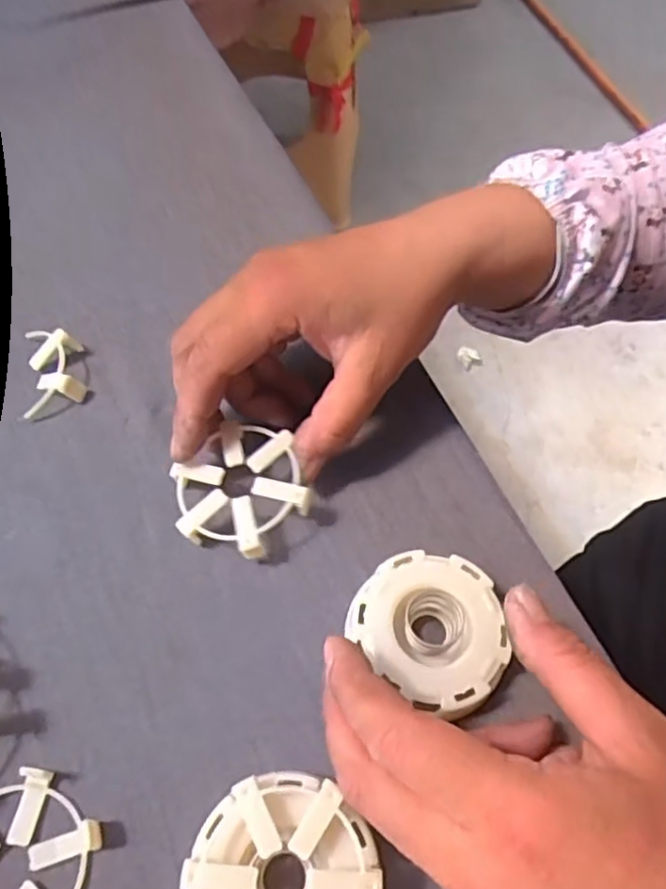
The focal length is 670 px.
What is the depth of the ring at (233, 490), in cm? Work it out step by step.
Opposite edges: (175, 490), (312, 490)
Actual span ≈ 6.1 cm
Span in the image = 312 - 175 = 137 px
Distance from the camera = focal length * actual span / span in the image = 670 * 6.1 / 137 = 29.8 cm
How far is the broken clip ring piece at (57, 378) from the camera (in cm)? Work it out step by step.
Opposite edges: (33, 330), (33, 418)
Actual span ≈ 4.5 cm
Span in the image = 418 - 330 = 88 px
Distance from the camera = focal length * actual span / span in the image = 670 * 4.5 / 88 = 34.3 cm
